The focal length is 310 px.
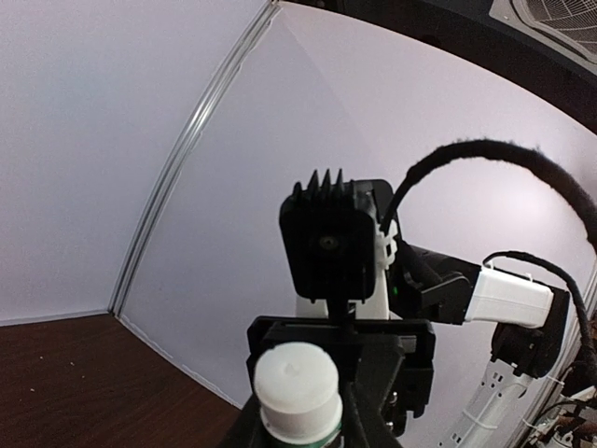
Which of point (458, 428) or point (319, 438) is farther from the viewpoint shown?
point (458, 428)

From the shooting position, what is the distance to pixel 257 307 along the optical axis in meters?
0.652

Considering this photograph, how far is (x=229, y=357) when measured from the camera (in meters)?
0.650

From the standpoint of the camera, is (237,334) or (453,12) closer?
(237,334)

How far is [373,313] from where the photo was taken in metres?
0.187

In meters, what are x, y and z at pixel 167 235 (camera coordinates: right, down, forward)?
(-0.342, 0.005, 0.720)

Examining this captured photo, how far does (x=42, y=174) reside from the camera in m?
0.402

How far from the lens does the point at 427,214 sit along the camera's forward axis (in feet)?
1.997

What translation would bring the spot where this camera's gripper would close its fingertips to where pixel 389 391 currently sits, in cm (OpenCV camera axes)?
(3.3, 1.2, 2.3)

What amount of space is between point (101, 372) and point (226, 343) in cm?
28.5

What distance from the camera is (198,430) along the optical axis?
44.4 centimetres

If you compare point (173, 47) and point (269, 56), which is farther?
point (269, 56)

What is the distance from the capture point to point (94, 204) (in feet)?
1.794

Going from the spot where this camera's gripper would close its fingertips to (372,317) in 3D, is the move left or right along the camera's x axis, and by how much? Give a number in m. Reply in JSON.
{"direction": "right", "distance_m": 0.039}

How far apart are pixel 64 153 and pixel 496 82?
936mm

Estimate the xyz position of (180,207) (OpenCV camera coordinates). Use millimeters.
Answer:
(-308, -63, 723)

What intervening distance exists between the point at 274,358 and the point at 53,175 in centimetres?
58.5

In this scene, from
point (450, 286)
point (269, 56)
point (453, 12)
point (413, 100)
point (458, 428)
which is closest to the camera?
point (450, 286)

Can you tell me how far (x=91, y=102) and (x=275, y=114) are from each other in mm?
411

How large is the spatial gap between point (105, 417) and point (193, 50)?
0.749 meters

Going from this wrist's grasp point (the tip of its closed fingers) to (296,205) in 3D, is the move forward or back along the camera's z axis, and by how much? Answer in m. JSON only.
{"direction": "forward", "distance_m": 0.023}

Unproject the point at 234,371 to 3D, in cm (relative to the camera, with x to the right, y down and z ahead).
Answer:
(-16.1, 30.6, 64.3)

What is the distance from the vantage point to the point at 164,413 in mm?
442

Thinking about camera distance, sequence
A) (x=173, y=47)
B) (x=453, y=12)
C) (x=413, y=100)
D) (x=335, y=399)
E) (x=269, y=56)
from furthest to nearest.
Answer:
(x=453, y=12) > (x=269, y=56) > (x=413, y=100) > (x=173, y=47) > (x=335, y=399)

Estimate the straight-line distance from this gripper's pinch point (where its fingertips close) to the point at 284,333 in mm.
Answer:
63

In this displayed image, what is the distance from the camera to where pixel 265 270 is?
0.660 meters

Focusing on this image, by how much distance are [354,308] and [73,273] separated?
65.0cm
